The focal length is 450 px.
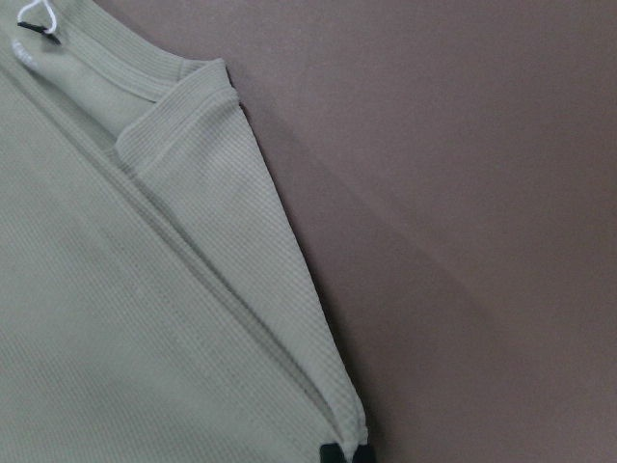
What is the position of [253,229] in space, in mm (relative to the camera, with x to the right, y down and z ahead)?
(-25, 0, 196)

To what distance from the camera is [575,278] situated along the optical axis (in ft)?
0.596

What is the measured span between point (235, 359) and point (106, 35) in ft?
0.556

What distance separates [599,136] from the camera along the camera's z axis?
0.186m

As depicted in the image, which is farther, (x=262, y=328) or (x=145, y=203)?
(x=145, y=203)

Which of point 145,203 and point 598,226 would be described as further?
point 145,203

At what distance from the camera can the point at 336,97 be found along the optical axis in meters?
0.203

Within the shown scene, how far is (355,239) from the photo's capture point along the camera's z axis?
0.196m

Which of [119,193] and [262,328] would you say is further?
[119,193]

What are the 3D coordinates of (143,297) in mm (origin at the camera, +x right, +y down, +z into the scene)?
(-74, 30, 198)

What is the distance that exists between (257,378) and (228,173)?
90 mm

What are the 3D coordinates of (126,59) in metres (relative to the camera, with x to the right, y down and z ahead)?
(-0.089, -0.083, 0.216)

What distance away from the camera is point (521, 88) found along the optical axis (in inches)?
7.57

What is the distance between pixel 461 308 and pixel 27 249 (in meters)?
0.203

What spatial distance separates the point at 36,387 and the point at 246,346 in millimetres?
109

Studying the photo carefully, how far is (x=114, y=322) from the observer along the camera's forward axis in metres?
0.202

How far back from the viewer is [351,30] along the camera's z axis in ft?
0.675

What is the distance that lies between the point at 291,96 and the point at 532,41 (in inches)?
4.25

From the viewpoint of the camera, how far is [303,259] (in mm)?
188

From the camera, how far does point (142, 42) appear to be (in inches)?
8.48

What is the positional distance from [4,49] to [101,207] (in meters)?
0.104
